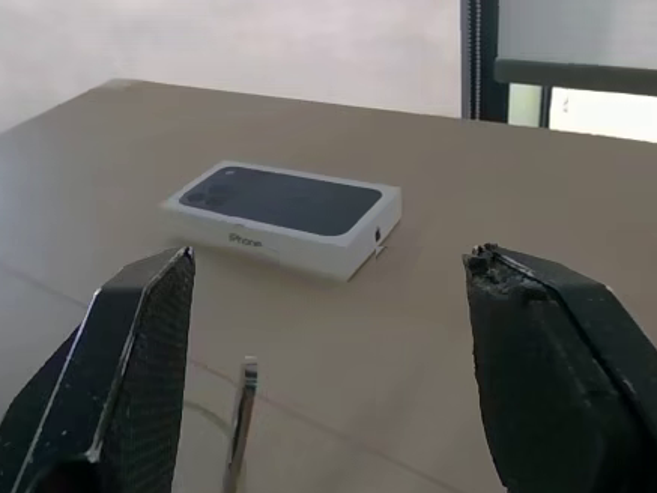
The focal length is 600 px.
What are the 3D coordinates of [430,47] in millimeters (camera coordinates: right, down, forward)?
(138, -271, 814)

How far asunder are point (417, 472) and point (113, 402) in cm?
25.6

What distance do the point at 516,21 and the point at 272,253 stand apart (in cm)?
45.9

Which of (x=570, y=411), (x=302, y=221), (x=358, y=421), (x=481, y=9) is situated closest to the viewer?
(x=570, y=411)

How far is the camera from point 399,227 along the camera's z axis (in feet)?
1.522

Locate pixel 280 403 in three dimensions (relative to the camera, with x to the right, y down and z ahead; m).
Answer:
(-0.027, 0.087, 0.333)

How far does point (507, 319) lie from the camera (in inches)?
3.35

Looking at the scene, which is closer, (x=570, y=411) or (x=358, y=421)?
(x=570, y=411)

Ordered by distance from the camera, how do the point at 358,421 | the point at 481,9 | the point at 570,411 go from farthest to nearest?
the point at 481,9 > the point at 358,421 > the point at 570,411

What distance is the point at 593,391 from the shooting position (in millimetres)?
66

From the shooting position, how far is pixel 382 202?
44.1 centimetres

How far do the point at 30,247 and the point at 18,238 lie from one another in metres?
0.027

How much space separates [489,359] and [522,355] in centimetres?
1.4

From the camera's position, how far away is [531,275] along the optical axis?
0.083 metres

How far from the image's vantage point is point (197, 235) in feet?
1.577

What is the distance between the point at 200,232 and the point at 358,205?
131 mm

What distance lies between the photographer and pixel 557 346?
71 mm

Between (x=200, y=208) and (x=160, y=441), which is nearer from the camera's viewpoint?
(x=160, y=441)

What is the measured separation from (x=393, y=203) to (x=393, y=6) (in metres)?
0.472

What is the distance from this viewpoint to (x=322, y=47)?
90.0 centimetres

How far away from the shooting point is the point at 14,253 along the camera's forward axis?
1.615 ft

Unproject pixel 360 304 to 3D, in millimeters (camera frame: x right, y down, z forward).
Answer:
(20, 38, 398)

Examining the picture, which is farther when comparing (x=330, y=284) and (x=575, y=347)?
(x=330, y=284)
